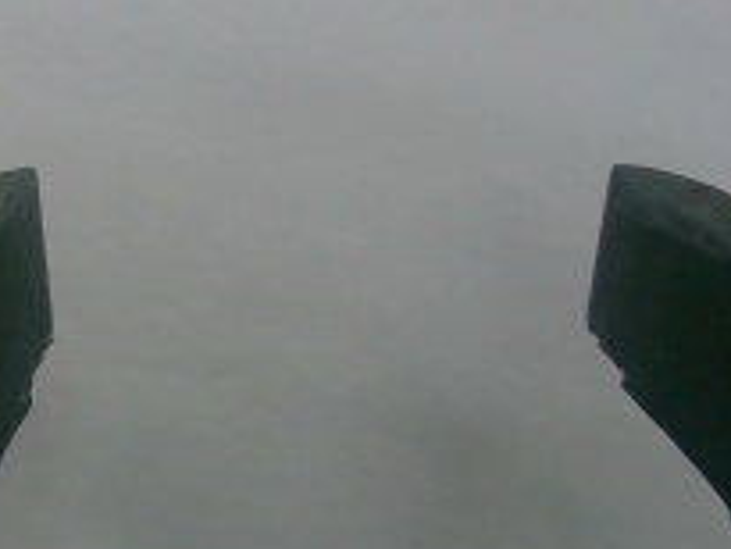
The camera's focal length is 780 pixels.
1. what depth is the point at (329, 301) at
roughly 138 mm
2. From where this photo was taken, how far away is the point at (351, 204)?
roughly 148 mm
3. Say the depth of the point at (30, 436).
roughly 117 mm
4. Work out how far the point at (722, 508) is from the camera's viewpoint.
roughly 134 mm
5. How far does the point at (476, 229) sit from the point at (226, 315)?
roughly 50 mm
